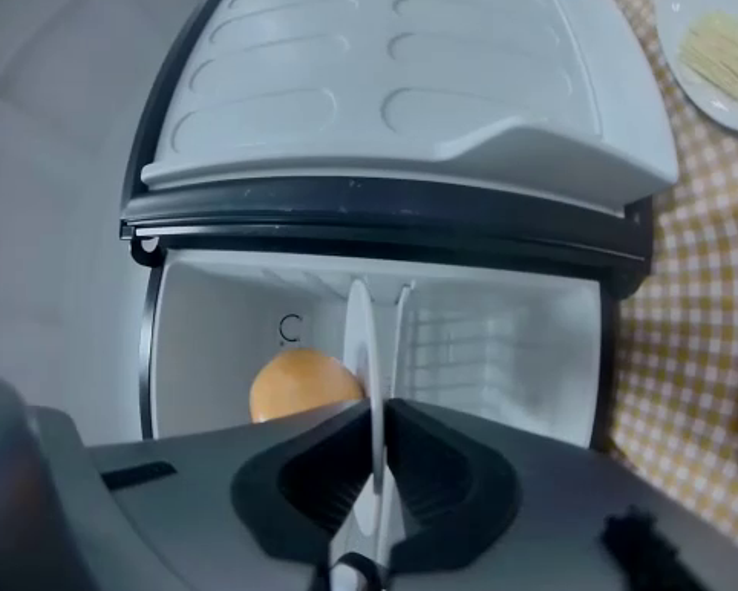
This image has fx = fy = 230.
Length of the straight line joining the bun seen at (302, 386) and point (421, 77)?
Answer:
around 0.194 meters
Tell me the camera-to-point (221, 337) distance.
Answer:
around 0.268 meters
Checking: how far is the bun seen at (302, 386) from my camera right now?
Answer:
around 0.112 meters
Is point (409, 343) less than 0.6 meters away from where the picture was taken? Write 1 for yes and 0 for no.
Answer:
1
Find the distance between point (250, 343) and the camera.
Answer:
around 0.328 meters
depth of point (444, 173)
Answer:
around 0.117 meters
